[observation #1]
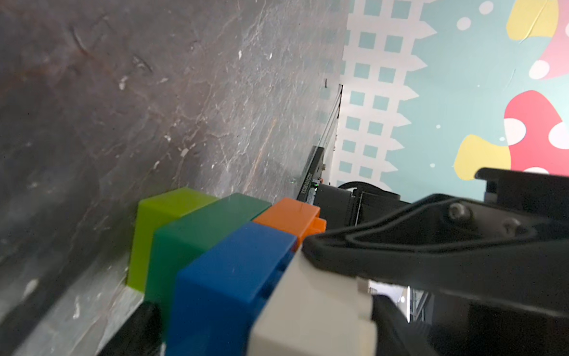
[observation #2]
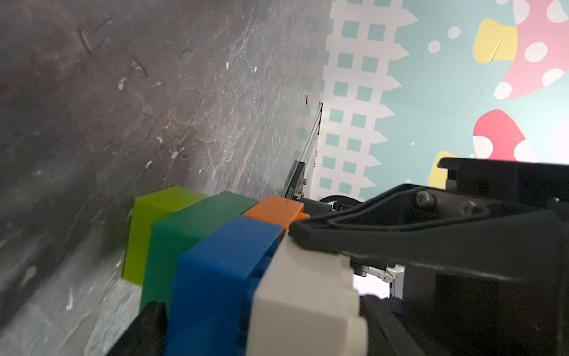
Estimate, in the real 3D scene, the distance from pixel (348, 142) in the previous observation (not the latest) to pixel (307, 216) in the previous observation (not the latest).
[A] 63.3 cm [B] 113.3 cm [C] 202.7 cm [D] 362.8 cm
A
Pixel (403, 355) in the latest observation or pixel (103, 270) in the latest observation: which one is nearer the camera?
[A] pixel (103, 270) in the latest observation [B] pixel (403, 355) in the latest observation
B
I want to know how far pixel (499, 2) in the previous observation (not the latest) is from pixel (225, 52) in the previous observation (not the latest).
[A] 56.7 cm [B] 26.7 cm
A
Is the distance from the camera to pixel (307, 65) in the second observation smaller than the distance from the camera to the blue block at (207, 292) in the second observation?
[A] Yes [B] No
B
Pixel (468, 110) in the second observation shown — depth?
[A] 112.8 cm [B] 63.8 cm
B
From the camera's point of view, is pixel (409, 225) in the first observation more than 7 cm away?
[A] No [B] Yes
B
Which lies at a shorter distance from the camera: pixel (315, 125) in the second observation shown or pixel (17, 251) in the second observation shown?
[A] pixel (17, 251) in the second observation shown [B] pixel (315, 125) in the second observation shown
A
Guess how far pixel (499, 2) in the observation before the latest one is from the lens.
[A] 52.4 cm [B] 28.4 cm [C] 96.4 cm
A
